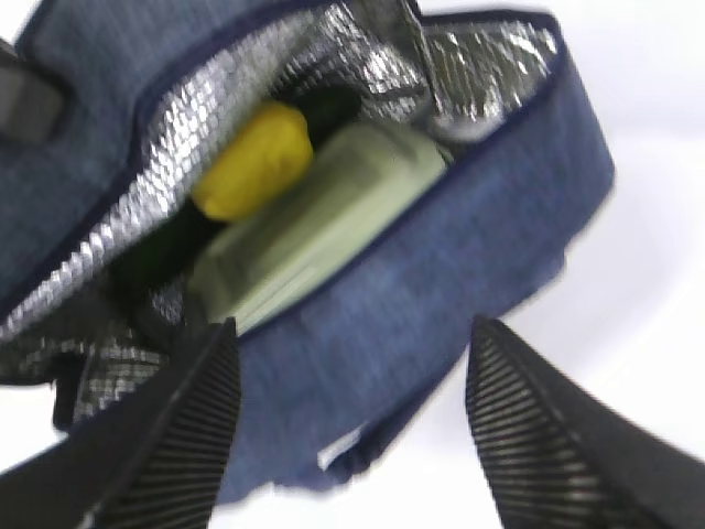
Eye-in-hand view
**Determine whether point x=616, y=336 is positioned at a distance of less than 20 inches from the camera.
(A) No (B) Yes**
(B) Yes

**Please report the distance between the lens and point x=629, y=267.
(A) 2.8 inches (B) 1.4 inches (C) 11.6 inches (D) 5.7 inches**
(C) 11.6 inches

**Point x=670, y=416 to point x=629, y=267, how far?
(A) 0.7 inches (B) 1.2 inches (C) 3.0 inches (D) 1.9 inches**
(C) 3.0 inches

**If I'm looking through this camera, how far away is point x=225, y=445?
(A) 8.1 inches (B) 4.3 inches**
(B) 4.3 inches

